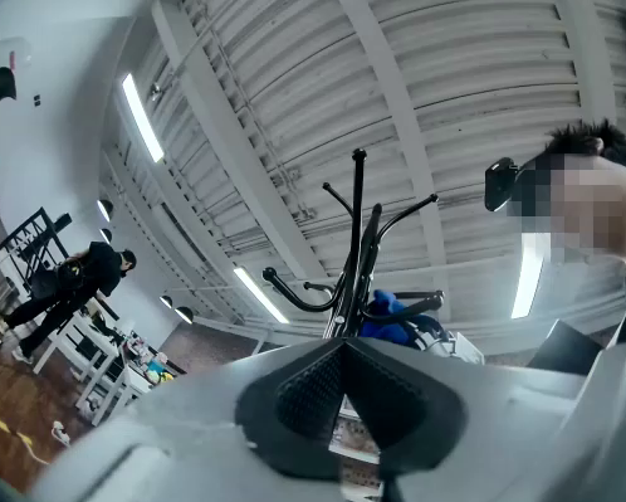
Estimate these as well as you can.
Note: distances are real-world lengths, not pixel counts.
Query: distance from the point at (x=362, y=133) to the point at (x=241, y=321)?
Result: Between the point at (x=362, y=133) and the point at (x=241, y=321), the distance is 5.11 m.
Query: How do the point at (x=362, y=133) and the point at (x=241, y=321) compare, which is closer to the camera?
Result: The nearer to the camera, of the point at (x=362, y=133) and the point at (x=241, y=321), is the point at (x=362, y=133).
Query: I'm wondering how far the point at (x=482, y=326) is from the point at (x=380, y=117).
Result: The segment joining the point at (x=380, y=117) and the point at (x=482, y=326) has a length of 2.61 m.
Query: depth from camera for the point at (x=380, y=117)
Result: The z-distance from the camera to the point at (x=380, y=117) is 1.30 m.
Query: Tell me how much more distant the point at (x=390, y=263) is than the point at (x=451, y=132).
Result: The point at (x=390, y=263) sits deeper in the scene than the point at (x=451, y=132), by 1.11 m.
